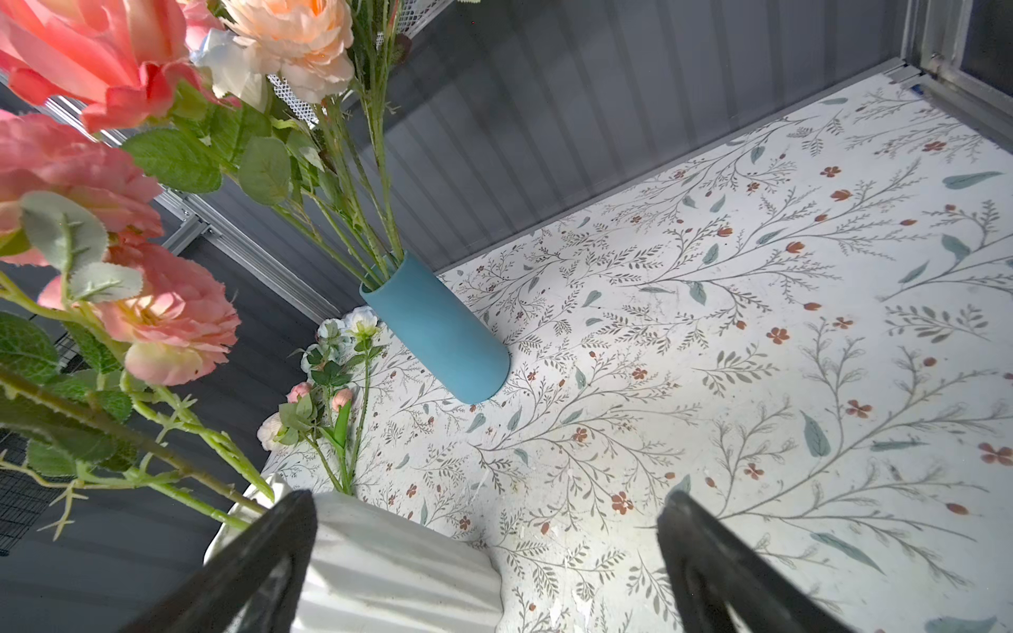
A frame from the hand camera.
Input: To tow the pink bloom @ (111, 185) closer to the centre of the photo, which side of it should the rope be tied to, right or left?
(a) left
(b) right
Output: (b) right
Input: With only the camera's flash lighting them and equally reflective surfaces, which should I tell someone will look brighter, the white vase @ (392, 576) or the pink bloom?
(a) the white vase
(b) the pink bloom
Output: (b) the pink bloom
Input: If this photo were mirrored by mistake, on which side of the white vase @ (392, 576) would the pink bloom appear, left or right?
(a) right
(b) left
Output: (a) right
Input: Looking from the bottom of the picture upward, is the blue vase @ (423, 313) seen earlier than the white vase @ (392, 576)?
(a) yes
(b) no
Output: (b) no
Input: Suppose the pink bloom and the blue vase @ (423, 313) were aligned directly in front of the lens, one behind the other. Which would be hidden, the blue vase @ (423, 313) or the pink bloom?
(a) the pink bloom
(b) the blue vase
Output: (b) the blue vase
